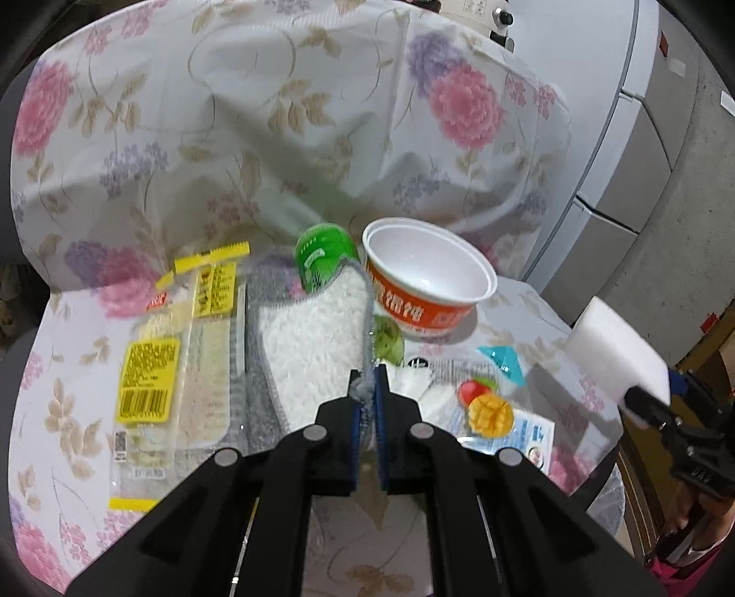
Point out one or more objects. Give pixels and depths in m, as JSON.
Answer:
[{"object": "cloth", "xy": [312, 331], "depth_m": 0.182}]

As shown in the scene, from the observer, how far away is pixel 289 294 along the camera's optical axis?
20.3cm

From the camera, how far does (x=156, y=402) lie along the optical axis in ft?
0.431

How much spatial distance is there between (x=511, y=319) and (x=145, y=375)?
1.302 ft

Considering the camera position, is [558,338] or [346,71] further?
[558,338]

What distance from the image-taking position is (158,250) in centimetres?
22.9

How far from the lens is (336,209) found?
11.51 inches

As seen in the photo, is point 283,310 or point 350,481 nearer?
point 350,481

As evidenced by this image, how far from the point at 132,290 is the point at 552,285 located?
74.6cm

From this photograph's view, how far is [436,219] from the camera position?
0.345 m

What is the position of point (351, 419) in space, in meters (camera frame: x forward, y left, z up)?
(0.084, 0.005, -0.034)

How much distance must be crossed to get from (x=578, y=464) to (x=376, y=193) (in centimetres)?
36.9

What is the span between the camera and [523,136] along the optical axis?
0.287m

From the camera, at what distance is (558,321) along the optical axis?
0.362 metres

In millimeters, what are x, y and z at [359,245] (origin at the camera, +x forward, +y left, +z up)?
(349, 9, 80)

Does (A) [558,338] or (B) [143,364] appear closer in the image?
(B) [143,364]

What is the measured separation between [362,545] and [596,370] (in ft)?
0.642

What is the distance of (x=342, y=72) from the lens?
0.631 ft
